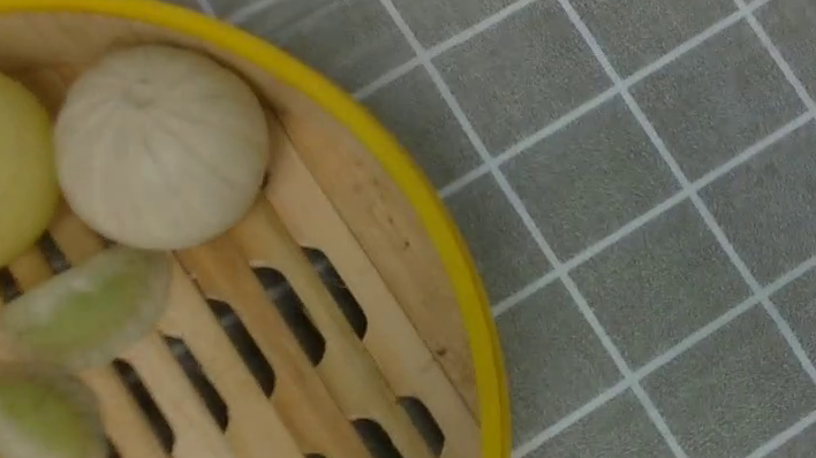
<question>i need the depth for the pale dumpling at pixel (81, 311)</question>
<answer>10.2 inches</answer>
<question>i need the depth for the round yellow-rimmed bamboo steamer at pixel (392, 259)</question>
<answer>10.6 inches</answer>
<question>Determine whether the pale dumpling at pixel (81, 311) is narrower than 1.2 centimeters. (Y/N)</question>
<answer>N</answer>
